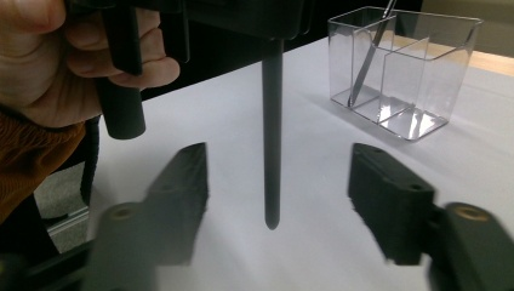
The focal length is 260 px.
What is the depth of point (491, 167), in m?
0.219
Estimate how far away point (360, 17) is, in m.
0.303
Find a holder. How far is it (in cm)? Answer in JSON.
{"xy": [411, 60], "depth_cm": 21.9}
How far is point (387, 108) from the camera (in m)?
0.266
